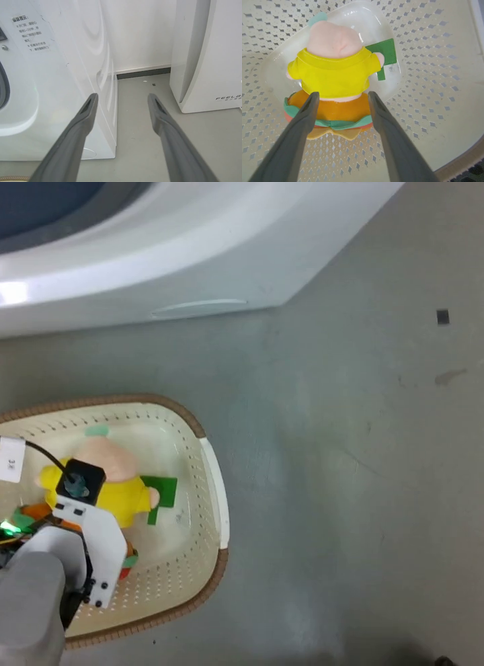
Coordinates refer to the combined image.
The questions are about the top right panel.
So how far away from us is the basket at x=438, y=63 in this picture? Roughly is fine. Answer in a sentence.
The range from the camera to the basket at x=438, y=63 is 7 in.
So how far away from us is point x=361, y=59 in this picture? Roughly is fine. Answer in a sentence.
The range from the camera to point x=361, y=59 is 6 in.
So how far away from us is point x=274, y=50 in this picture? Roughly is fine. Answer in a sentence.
The range from the camera to point x=274, y=50 is 8 in.
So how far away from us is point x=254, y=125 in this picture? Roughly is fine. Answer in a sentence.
The range from the camera to point x=254, y=125 is 6 in.
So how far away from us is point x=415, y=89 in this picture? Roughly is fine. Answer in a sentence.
The range from the camera to point x=415, y=89 is 9 in.
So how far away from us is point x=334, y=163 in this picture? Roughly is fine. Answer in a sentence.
The range from the camera to point x=334, y=163 is 7 in.
